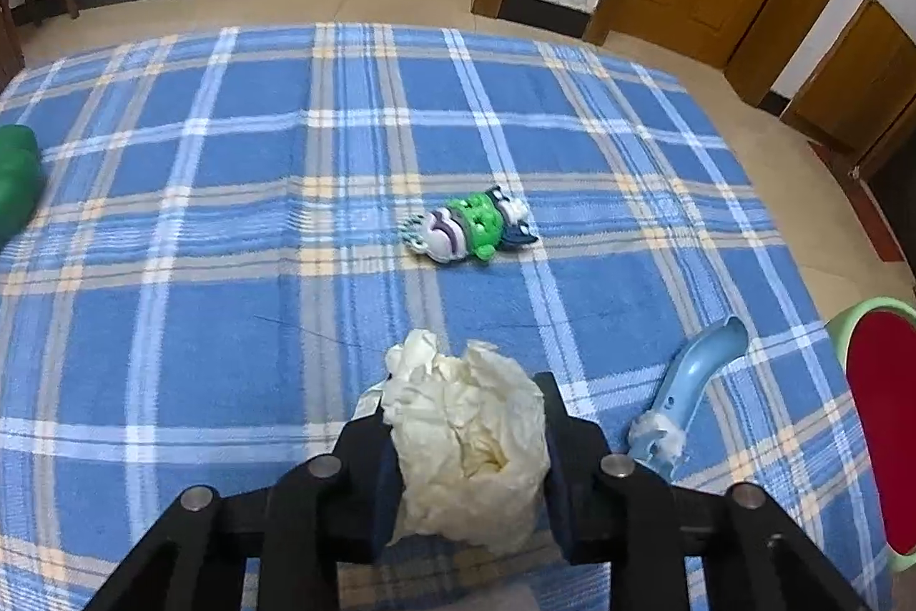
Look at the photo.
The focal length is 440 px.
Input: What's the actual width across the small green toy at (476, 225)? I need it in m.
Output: 0.024 m
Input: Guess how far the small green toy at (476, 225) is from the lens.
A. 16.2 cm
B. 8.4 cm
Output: A
